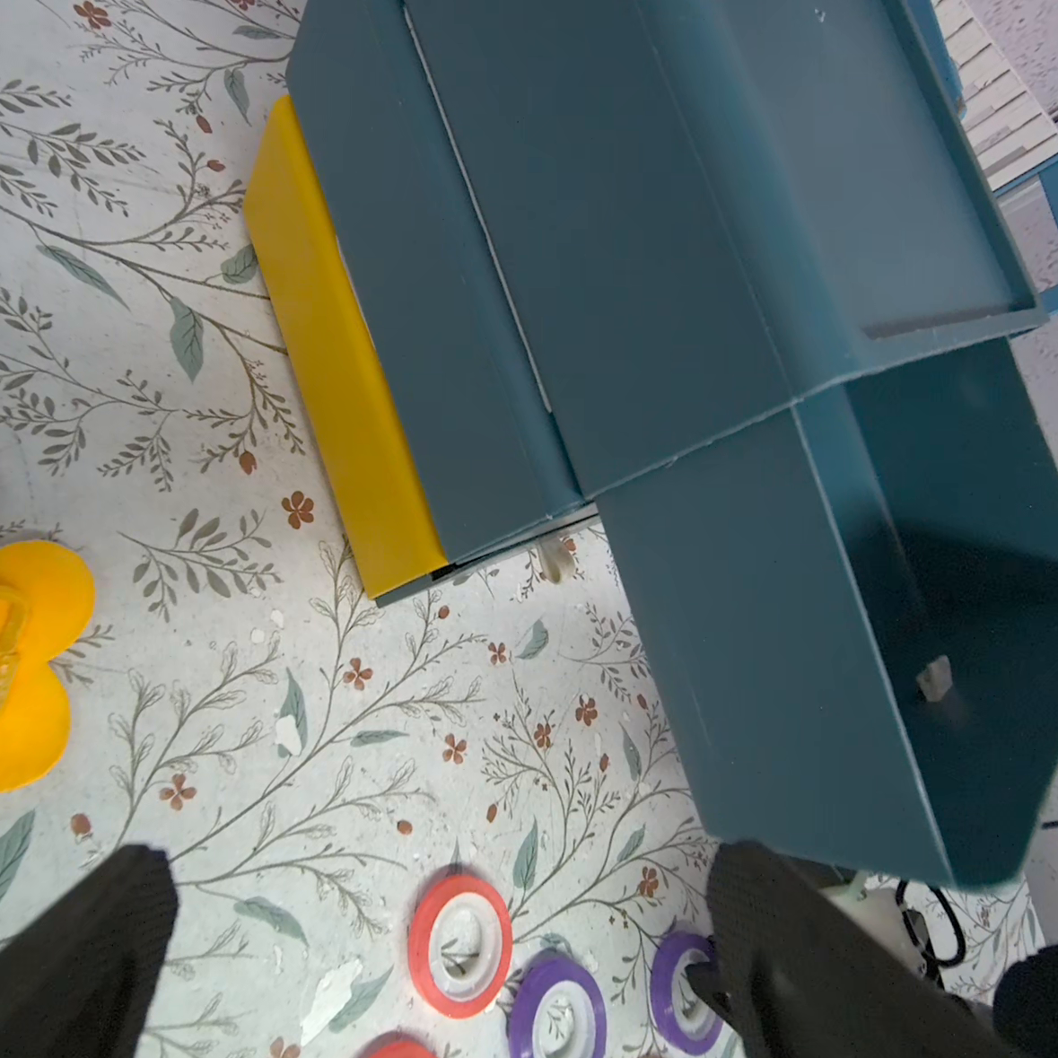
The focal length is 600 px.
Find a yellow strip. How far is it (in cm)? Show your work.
Position in the image: (346, 394)
Edge pixels: (261, 146), (408, 581)
Size in pixels = √((408 − 261)² + (581 − 146)²) = 459 px
Actual size ≈ 19.6 cm
Depth = focal length × actual size ÷ size in pixels = 600 × 19.6 ÷ 459 = 25.6 cm
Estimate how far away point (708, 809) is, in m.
0.16
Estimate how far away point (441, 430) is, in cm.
21.7
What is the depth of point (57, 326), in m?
0.26
